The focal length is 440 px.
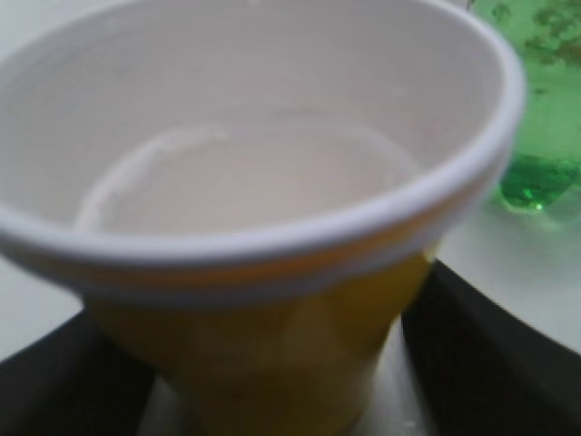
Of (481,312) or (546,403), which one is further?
(481,312)

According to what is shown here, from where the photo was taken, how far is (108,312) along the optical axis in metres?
0.089

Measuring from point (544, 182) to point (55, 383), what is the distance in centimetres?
14.2

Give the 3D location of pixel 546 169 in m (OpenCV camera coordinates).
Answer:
(0.079, -0.010, 0.140)

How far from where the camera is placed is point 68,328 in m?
0.083

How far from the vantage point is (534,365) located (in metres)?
0.072

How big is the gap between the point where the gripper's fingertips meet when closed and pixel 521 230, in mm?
82

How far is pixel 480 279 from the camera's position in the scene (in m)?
0.135

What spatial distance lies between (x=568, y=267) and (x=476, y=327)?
6.8 centimetres

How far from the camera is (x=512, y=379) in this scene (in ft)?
0.237

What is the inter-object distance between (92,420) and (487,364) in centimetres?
6.9

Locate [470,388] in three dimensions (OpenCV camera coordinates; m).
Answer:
(0.035, 0.036, 0.087)

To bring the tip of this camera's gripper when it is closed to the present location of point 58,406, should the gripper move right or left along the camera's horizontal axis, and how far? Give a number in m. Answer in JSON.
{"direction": "left", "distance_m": 0.032}

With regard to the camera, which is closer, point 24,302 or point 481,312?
point 481,312

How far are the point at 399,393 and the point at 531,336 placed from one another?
4.2cm

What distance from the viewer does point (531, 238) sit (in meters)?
0.144

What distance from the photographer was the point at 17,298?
137mm

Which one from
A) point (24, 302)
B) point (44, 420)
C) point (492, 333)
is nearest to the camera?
point (44, 420)

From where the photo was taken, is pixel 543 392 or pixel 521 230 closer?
pixel 543 392

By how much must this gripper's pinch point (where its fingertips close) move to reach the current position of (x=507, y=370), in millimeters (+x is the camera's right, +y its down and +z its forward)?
(36, 2, -47)

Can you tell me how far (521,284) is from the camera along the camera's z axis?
0.434 feet

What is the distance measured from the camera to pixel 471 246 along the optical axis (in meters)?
0.144

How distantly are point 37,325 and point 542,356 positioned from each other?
0.127 metres

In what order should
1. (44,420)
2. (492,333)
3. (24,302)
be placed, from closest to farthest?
(44,420), (492,333), (24,302)

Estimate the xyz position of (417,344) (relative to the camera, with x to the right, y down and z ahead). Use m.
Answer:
(0.031, 0.036, 0.113)

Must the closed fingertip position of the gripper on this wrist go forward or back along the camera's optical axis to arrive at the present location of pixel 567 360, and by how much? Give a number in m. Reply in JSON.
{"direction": "back", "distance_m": 0.047}
